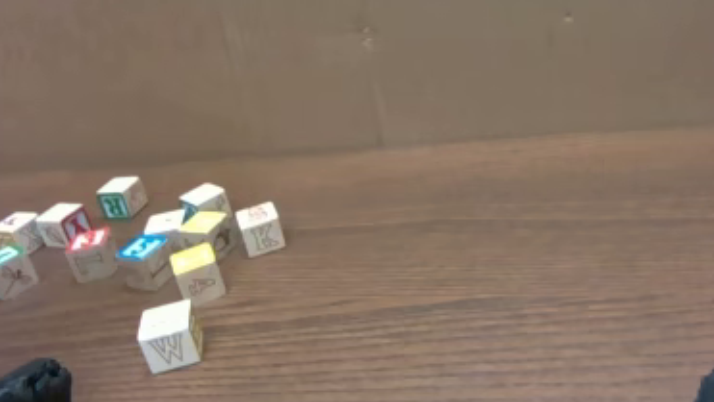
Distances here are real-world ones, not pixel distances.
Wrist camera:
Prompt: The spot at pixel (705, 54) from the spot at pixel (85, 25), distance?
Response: 0.629 m

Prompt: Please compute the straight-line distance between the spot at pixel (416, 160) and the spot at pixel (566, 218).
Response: 0.183 m

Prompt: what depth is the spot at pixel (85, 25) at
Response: 0.687 m

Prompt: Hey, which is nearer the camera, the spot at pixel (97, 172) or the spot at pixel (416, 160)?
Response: the spot at pixel (416, 160)

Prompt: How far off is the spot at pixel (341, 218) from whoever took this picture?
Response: 0.541 m

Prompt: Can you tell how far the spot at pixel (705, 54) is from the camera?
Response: 0.534 m

